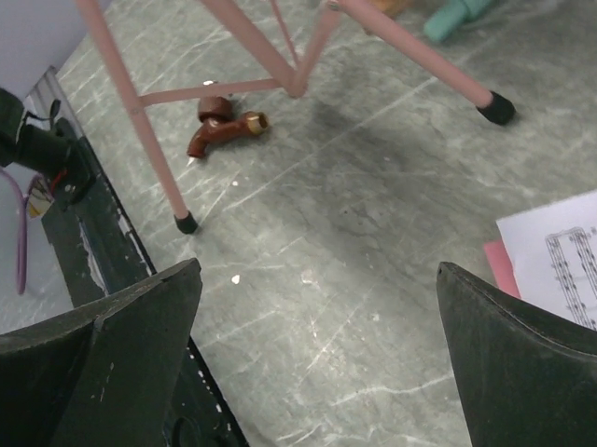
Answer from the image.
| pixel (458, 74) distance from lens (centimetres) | 27.3 |
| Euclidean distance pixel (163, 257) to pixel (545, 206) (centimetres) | 38.2 |
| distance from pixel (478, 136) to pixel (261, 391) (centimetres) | 27.4 |
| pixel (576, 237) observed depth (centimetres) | 24.2 |
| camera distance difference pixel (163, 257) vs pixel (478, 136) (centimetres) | 15.8 |
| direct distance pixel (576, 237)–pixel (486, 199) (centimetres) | 6.7 |
